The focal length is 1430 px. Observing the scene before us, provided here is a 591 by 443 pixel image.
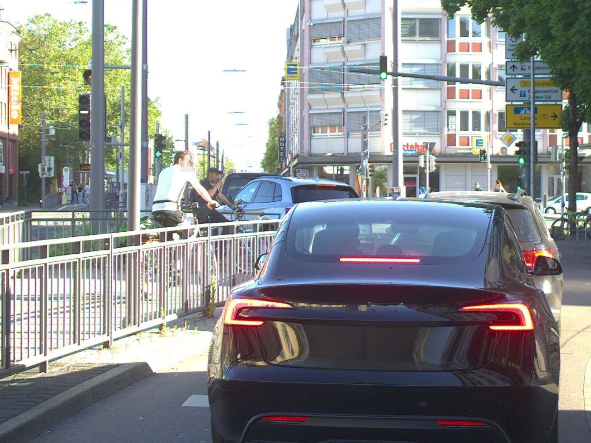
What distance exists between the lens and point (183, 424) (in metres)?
9.12

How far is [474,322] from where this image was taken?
6.98 meters

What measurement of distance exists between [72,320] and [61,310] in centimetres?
25

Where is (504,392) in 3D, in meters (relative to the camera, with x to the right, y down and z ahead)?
(1.00, 0.81, 6.80)

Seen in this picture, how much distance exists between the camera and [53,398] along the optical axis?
943cm

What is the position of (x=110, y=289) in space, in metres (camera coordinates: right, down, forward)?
(-1.48, 0.55, 11.51)

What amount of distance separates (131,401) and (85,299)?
1.23m

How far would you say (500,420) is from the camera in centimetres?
669

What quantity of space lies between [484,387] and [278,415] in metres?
1.01

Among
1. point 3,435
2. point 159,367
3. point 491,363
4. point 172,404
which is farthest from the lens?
point 159,367

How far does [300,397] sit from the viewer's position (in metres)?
6.99

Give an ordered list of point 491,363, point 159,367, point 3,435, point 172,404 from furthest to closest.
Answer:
1. point 159,367
2. point 172,404
3. point 3,435
4. point 491,363

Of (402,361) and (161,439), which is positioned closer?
(402,361)

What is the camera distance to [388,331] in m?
6.88

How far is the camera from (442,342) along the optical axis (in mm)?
6875

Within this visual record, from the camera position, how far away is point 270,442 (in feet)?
22.9

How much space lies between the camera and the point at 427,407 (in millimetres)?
6764

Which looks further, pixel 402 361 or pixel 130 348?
pixel 130 348

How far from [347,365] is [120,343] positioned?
201 inches

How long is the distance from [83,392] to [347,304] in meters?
3.35

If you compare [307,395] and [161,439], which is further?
[161,439]

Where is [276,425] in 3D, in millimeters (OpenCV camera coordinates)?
(-92, 982, 6948)

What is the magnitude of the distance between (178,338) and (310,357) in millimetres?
6003
